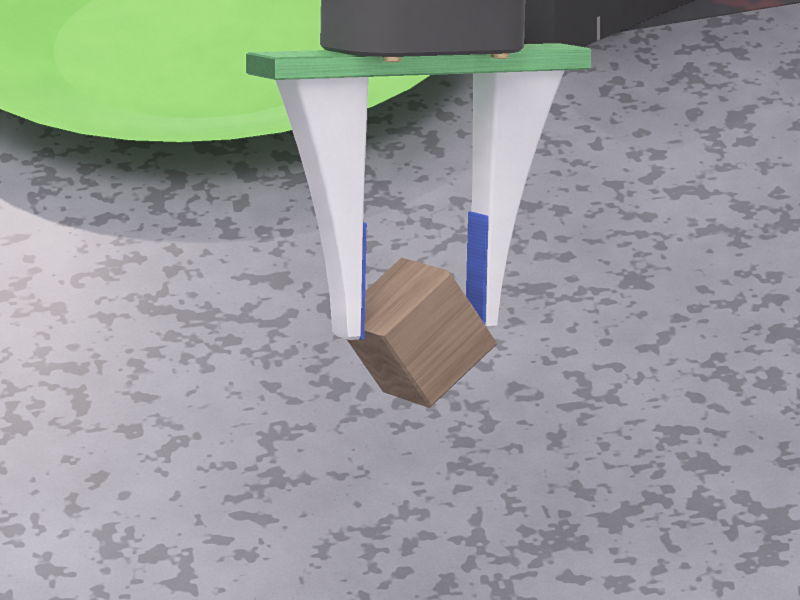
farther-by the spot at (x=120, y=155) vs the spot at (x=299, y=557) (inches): 8.6
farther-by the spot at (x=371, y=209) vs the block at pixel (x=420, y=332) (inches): 13.1
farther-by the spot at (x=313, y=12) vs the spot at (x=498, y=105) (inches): 17.5
